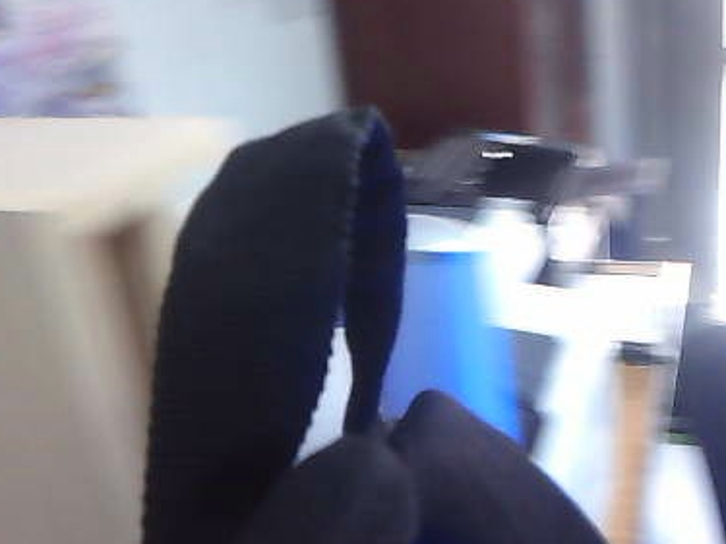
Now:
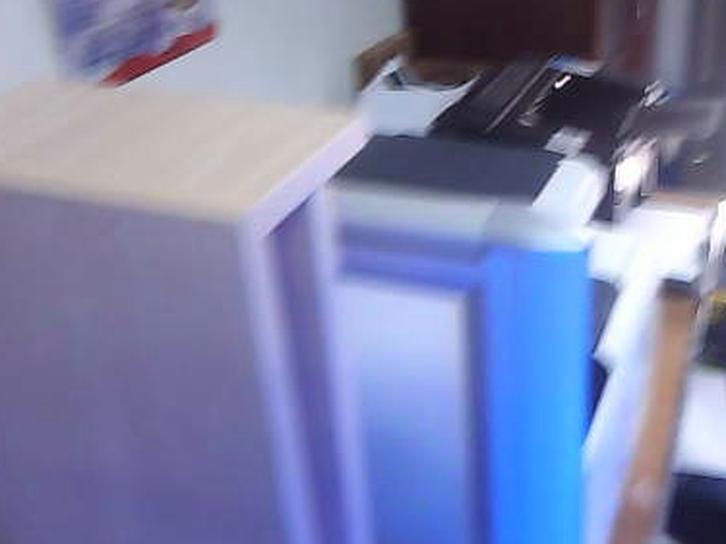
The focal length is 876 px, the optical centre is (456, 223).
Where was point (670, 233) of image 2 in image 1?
[620, 301]
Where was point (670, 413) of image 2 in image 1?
[634, 484]
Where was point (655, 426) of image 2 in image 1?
[619, 500]
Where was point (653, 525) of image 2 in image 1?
out of view
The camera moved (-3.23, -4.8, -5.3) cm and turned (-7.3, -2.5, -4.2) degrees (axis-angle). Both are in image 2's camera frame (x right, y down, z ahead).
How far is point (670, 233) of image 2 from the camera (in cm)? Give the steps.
Same point in image 1: (620, 301)
Lens distortion: small
Corrected for the turn = (620, 301) rotated by (7.3, 2.5, 4.2) degrees = (657, 203)
Parallax in y = 203 − 233 = -30 px
Pixels from centre = 203 − 223 = -20 px
Depth = (focal length × move down − pixels from centre × move ahead) / parallax = (876 × (-4.8) − (-20) × (-5.3)) / (-30) = (-4204.8 − 106) / (-30) = -4310.8 / (-30) = 143.7 cm
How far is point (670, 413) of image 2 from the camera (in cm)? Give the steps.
Same point in image 1: (634, 484)
Lens distortion: small
Corrected for the turn = (634, 484) rotated by (7.3, 2.5, 4.2) degrees = (653, 382)
Parallax in y = 382 − 413 = -31 px
Pixels from centre = 382 − 223 = 159 px
Depth = (focal length × move down − pixels from centre × move ahead) / parallax = (876 × (-4.8) − 159 × (-5.3)) / (-31) = (-4204.8 − (-842.7)) / (-31) = -3362.1 / (-31) = 108.5 cm
